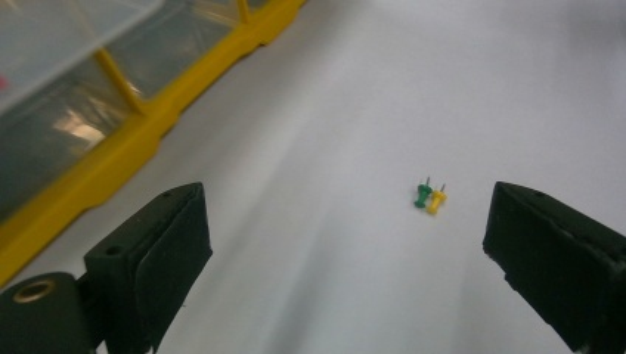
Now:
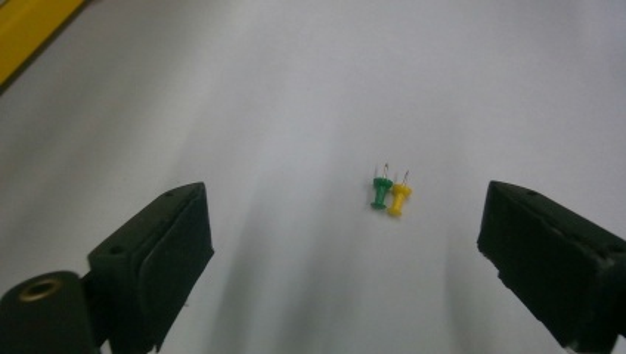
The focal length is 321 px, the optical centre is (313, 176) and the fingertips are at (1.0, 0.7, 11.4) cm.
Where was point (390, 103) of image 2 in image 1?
[437, 136]
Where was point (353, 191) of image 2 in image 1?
[400, 195]
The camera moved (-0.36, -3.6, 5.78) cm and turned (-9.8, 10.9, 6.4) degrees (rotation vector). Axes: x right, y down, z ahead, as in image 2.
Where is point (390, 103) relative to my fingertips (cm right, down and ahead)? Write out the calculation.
Match in image 1: (437, 136)
Lens distortion: small
With the camera's turn undone = (437, 136) rotated by (9.8, -10.9, -6.4) degrees = (366, 72)
Shift in y = 72 - 103 = -31 px
Pixels from centre = 72 - 176 = -104 px
Depth = (focal length · move down - pixels from centre · move ahead) / shift = (321 · (-3.6) - (-104) · 5.78) / (-31) = (-1155.6 - (-601.12)) / (-31) = -554.48 / (-31) = 17.9 cm
Right of the camera = (x - centre x) · depth / focal length = (390 - 313) · 17.9 / 321 = 4.3 cm
Down from the camera = (y - centre y) · depth / focal length = (103 - 176) · 17.9 / 321 = -4.1 cm
Offset = (right, down, depth) - fingertips = (4.3, -4.1, 17.9) - (1.0, 0.7, 11.4) = (3.3, -4.8, 6.5) cm
Between the fingers? no
